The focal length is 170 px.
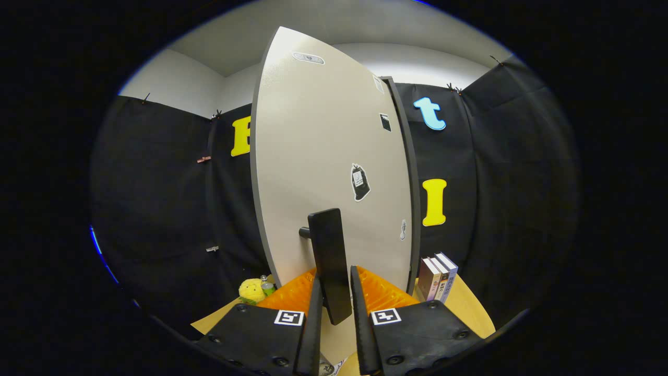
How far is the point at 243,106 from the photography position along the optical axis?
887 millimetres

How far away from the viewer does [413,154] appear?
35.8cm

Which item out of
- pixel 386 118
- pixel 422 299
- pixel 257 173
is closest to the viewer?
pixel 257 173

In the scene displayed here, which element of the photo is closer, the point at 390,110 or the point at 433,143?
the point at 390,110

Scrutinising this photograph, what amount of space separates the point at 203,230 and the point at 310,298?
1.099 m

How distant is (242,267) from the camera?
93.2cm

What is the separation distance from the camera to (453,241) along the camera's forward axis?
0.862 m

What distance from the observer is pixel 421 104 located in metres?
0.808

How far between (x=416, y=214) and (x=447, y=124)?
857 mm

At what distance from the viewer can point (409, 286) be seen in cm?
37.8

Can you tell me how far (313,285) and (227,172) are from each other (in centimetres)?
106.0

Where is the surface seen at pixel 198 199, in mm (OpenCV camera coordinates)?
(-866, 34, 799)

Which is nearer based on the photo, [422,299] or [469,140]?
[422,299]

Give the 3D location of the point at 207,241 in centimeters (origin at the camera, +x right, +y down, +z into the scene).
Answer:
(-82.3, 33.8, 81.4)

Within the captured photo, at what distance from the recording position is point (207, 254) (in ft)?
2.587

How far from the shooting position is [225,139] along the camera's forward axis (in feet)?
2.938

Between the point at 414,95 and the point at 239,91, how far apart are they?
126.2 cm

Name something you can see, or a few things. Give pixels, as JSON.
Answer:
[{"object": "small clear bottle", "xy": [266, 284]}, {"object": "black cloth wall", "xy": [156, 209]}, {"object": "wooden tabletop", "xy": [469, 313]}]
